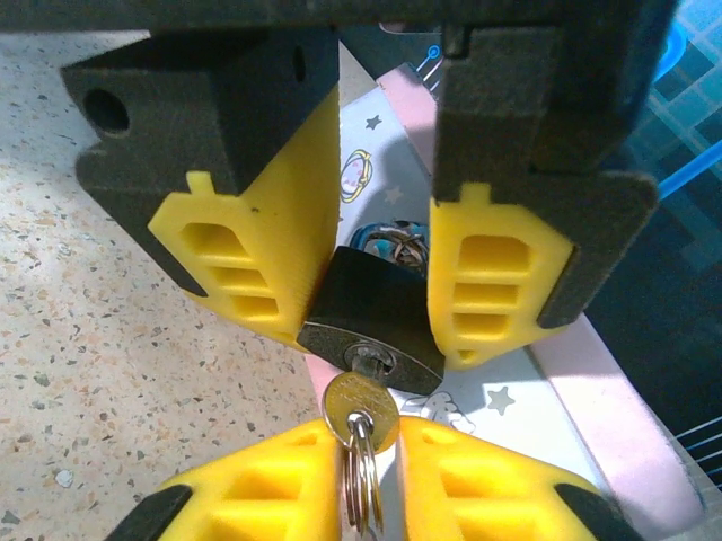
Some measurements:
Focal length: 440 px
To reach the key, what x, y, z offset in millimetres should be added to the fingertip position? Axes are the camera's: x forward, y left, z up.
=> (-8, 2, 8)
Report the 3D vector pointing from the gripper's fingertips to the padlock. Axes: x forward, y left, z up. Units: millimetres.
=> (2, -1, 27)
